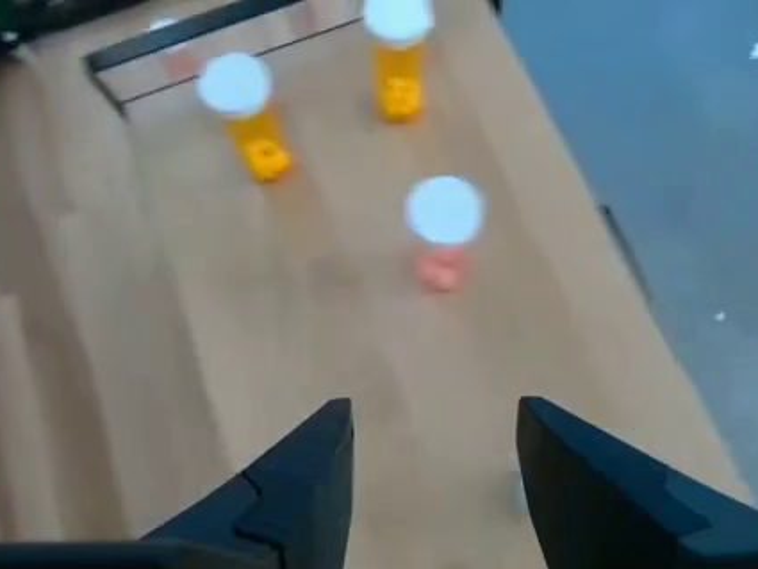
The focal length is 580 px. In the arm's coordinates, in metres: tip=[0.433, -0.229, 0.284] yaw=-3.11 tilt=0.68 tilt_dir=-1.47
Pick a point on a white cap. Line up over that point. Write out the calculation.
White cap: pixel (443, 202)
Going straight down, the gripper lands at: (433, 469)
Error right in the image ~ 0.004 m
Error up in the image ~ 0.088 m
Image right, in the arm's axes = (cos(yaw), sin(yaw)) = (cos(-3.11), sin(-3.11)) = (-1.000, -0.032)
Image up, in the arm's axes = (-sin(yaw), cos(yaw)) = (0.032, -1.000)
Move = error right * image right + error up * image up = 0.004 * (-1.000, -0.032) + 0.088 * (0.032, -1.000) = (-0.001, -0.088) m
Goal = tip + move = (0.433, -0.229) + (-0.001, -0.088) = (0.432, -0.317) m
Distance to move = sqrt((-0.001)**2 + (-0.088)**2) = 0.088 m
Lined up before moving (within 0.02 m)? 0.088 >= 0.02, so no
